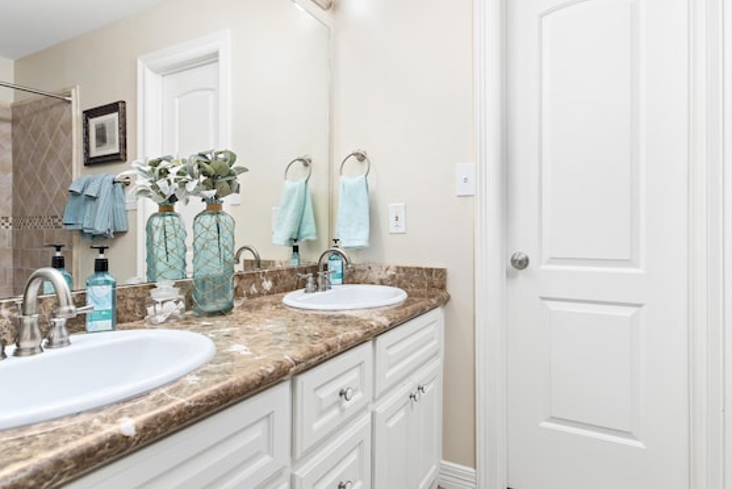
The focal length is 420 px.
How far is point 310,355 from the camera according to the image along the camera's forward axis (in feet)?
2.85

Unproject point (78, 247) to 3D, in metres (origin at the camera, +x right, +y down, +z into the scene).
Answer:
(-0.70, 0.01, 1.07)

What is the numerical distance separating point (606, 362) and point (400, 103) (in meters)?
1.26

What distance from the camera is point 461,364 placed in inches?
63.5

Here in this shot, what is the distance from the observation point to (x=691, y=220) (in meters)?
1.30

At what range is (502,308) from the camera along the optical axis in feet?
5.20

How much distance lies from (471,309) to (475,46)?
989 mm

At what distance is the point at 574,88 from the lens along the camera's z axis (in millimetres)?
1486

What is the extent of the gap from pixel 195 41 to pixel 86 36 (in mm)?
335

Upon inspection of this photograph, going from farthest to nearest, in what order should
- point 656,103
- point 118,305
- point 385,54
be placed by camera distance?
point 385,54 → point 656,103 → point 118,305

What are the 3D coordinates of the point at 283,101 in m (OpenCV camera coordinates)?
(-0.34, -0.59, 1.75)

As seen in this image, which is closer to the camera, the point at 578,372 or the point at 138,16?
the point at 138,16

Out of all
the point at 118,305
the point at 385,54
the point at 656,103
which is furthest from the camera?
the point at 385,54

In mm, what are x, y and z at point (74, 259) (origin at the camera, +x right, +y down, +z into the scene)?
(-707, 37, 1066)

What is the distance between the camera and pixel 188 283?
1.28m

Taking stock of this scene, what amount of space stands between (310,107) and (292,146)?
0.70ft

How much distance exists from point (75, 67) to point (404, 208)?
1.12 metres

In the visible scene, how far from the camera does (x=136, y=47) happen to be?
3.88 ft

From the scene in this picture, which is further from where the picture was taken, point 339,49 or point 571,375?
point 339,49

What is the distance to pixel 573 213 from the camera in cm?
149

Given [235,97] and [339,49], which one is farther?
[339,49]

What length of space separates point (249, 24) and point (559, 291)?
1.51 meters

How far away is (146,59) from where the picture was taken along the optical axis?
1212 millimetres
